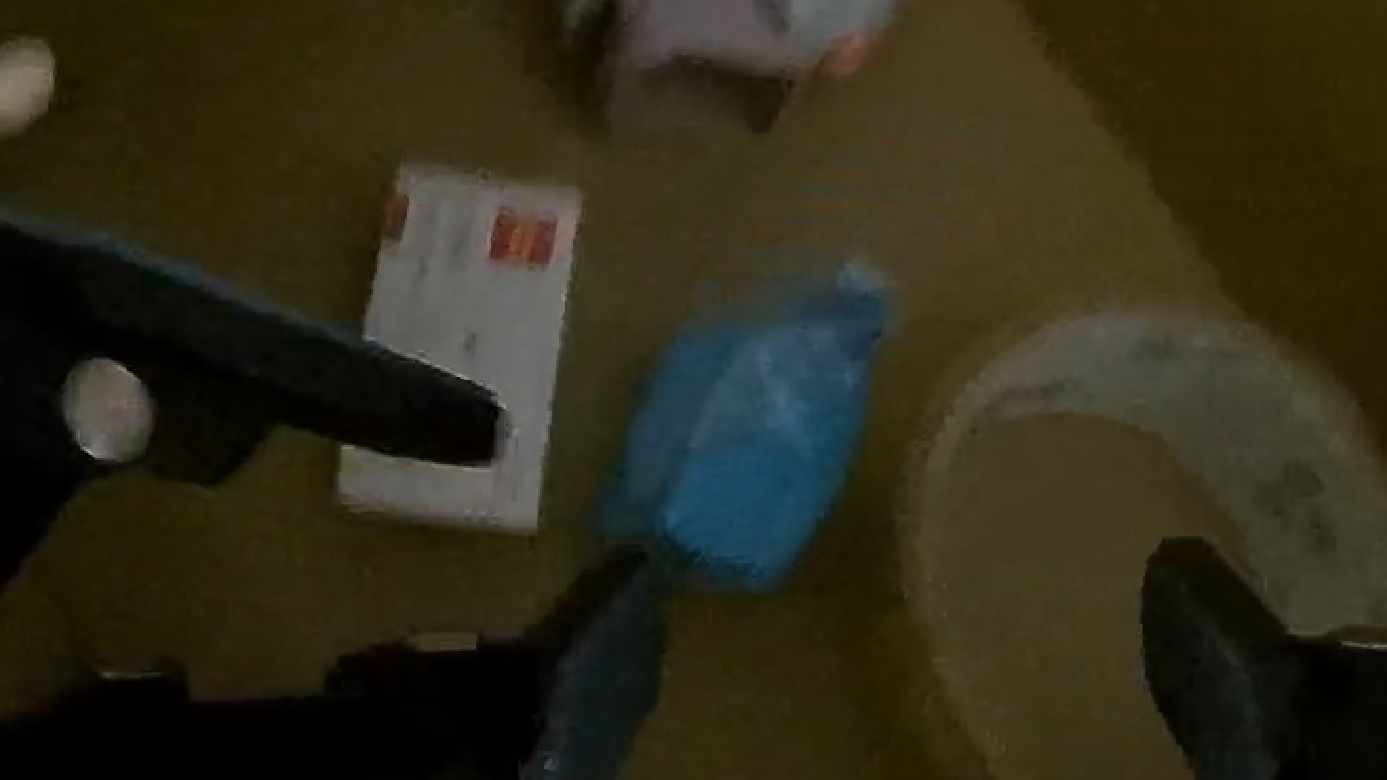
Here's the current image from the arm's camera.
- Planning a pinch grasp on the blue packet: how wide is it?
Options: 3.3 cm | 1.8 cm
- 3.3 cm
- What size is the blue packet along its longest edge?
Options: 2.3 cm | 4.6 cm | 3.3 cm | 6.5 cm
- 4.6 cm
